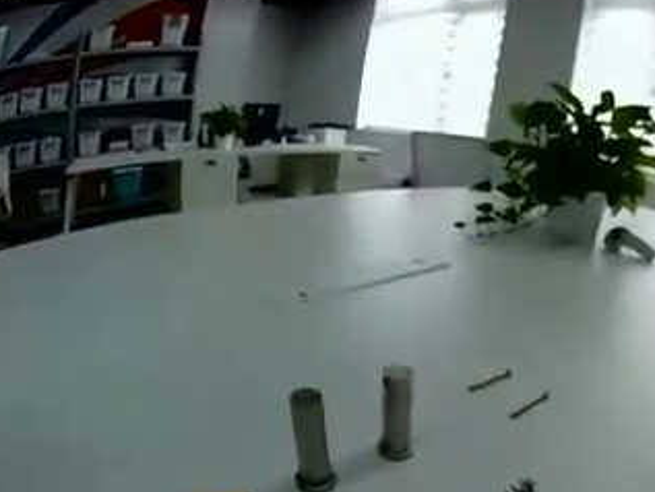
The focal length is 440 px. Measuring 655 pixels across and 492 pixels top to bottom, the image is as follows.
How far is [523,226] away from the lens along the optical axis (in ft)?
3.176

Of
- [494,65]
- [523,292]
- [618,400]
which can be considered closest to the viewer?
[618,400]

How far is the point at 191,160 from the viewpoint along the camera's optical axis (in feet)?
9.099

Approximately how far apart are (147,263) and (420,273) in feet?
1.391

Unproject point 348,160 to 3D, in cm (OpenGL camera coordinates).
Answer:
(13.7, 66.5, -339.6)

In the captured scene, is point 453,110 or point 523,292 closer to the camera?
point 523,292

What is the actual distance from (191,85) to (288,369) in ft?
17.208

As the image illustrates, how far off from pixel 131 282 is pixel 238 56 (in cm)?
534.0

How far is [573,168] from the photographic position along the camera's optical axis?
81.3 cm

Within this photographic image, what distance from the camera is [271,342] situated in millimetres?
422

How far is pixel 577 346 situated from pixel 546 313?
0.290ft

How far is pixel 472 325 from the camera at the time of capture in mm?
453

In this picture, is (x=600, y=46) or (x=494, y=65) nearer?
(x=600, y=46)

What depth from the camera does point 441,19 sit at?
3518 mm

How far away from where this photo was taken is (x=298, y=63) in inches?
221.83

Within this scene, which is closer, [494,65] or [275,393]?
[275,393]

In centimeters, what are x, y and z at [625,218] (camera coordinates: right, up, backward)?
(100.1, 12.6, -124.7)

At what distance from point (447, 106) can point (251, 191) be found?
2.324m

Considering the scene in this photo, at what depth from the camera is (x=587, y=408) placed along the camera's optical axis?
0.295 metres

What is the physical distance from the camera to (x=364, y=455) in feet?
0.877

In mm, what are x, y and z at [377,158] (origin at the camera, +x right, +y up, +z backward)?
(380, 720, -3552)

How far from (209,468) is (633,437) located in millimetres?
316

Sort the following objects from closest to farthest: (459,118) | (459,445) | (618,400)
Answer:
(459,445) → (618,400) → (459,118)
